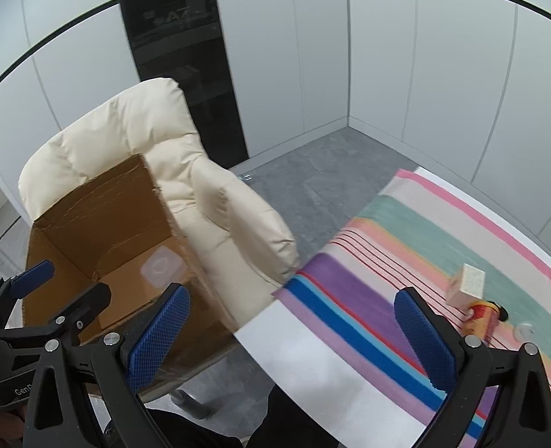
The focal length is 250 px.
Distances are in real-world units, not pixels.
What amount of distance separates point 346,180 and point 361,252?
0.86 meters

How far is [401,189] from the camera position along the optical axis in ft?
1.55

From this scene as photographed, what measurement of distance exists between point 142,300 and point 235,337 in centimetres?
21.5

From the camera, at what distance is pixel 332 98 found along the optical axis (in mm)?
1319

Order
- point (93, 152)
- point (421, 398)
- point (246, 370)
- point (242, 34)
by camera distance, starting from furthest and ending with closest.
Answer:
point (242, 34) → point (246, 370) → point (93, 152) → point (421, 398)

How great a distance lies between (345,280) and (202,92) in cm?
94.0

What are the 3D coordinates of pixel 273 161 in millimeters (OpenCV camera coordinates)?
(-11, -353, 1366)

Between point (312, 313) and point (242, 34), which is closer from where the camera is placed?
point (312, 313)

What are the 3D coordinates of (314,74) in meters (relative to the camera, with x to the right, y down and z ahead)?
(0.202, -0.804, 1.139)

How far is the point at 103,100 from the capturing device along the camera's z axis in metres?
0.68

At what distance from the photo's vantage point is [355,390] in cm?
25.9

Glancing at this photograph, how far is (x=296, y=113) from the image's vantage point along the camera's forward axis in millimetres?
1252

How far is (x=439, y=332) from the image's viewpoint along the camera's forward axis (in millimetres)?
66

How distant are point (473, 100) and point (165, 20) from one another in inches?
51.23

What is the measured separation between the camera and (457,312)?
0.954ft

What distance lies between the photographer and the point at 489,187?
847 millimetres

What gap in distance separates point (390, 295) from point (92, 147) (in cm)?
70.1

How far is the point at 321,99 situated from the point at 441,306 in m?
1.29

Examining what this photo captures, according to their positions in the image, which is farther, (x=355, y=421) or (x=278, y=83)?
(x=278, y=83)

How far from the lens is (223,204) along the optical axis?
460 millimetres

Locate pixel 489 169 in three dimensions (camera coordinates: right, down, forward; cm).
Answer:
(99.6, -24.5, 80.9)

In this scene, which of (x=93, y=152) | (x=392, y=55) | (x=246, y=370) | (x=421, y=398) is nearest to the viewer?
(x=421, y=398)

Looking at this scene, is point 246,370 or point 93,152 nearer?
point 93,152
